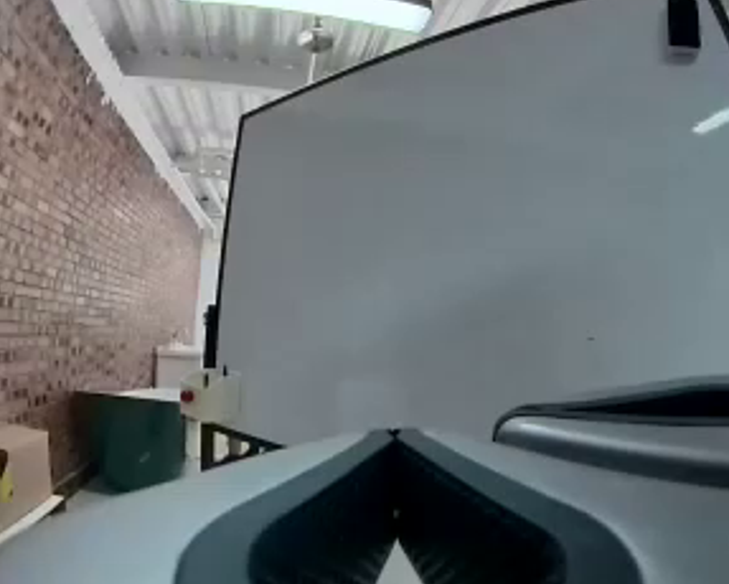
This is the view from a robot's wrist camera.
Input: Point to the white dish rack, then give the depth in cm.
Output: Not visible
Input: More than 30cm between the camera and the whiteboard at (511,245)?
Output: Yep
